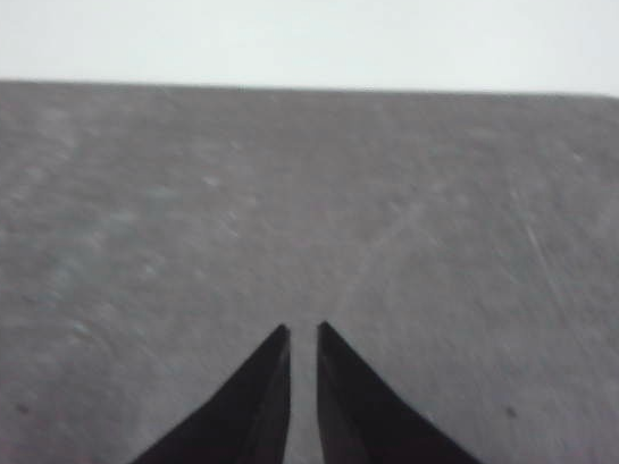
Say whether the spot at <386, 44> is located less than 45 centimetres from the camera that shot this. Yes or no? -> no
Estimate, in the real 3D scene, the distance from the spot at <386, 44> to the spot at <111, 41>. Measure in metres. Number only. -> 0.359
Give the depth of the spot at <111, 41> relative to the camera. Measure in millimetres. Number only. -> 656
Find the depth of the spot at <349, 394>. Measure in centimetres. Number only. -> 8.9
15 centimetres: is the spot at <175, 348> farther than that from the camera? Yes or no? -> yes
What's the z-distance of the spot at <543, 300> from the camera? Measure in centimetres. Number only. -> 35.8
